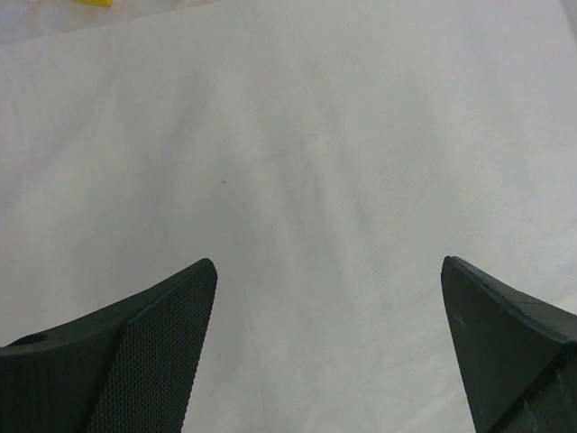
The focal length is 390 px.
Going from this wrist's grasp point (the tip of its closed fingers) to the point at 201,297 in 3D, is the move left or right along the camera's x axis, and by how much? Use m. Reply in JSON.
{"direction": "left", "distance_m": 0.045}

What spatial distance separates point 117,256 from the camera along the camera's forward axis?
0.912 ft

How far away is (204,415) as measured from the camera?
0.877ft

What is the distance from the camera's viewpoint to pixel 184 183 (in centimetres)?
28.7

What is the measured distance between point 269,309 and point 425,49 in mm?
242

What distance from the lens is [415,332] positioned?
28.1 centimetres

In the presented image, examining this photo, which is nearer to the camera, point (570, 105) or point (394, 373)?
point (394, 373)

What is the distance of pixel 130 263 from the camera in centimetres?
27.8

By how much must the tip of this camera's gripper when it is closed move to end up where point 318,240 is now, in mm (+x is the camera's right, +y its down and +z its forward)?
(7, -2, 138)

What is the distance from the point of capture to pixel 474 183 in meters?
0.298

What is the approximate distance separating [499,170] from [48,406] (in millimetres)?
323

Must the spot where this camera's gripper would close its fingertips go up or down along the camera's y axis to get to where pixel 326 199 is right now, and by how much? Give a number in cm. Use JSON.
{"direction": "up", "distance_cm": 3.2}

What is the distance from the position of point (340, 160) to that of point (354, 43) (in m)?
0.097

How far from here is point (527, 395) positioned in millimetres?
79

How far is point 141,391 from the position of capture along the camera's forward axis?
9.4 cm

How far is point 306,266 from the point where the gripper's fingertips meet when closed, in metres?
0.136

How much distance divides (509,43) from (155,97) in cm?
29.5

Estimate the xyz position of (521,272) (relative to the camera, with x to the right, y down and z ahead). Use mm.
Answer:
(185, 45, 291)

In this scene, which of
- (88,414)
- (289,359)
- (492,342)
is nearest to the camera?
(88,414)

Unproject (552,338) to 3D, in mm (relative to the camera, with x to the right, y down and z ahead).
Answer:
(51, 24, 70)

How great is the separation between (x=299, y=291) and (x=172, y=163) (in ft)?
0.423

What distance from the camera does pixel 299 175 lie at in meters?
0.292

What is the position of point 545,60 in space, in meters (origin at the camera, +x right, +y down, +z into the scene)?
(0.225, -0.136, 0.317)

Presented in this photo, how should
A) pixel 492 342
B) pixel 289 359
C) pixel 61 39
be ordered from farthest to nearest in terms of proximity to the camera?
1. pixel 61 39
2. pixel 289 359
3. pixel 492 342

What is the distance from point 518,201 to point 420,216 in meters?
0.086

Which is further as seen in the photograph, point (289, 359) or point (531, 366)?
point (289, 359)
